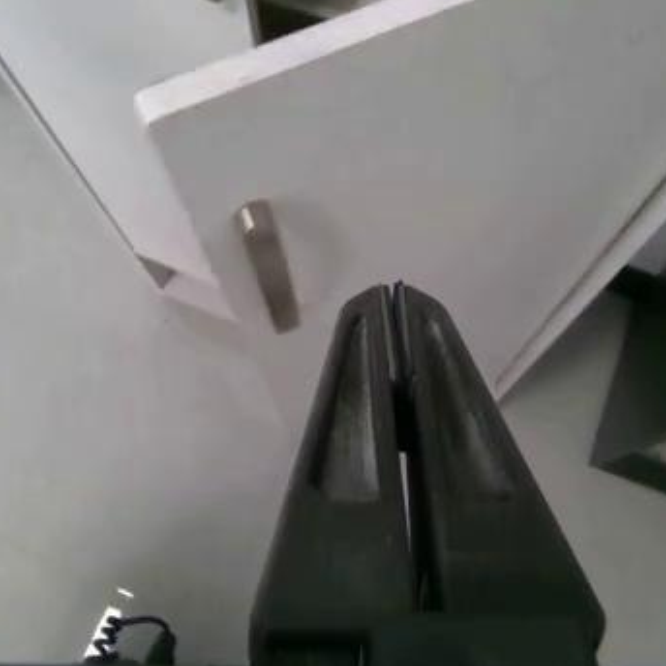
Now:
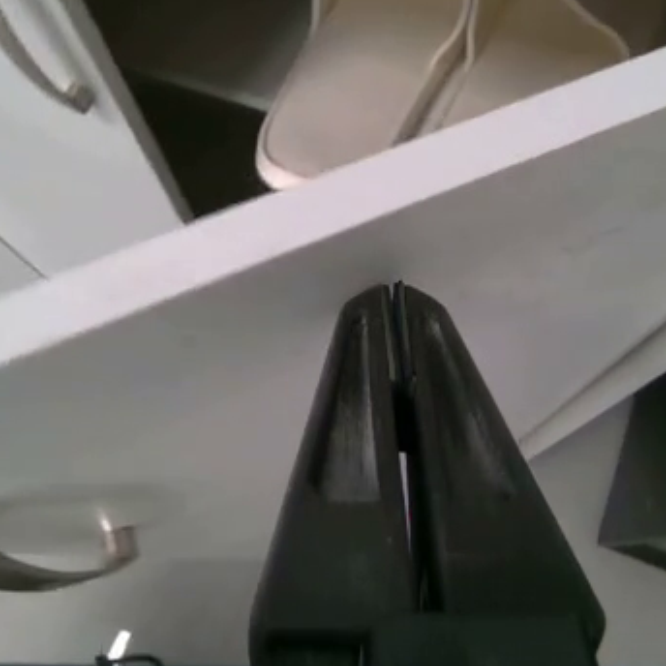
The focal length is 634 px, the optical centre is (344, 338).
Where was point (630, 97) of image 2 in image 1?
out of view
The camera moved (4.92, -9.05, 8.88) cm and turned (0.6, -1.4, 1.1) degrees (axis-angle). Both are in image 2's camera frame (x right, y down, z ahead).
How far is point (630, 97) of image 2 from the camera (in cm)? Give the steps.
Same point in image 1: out of view, so can't triangulate
Estimated depth ~ 13.6 cm
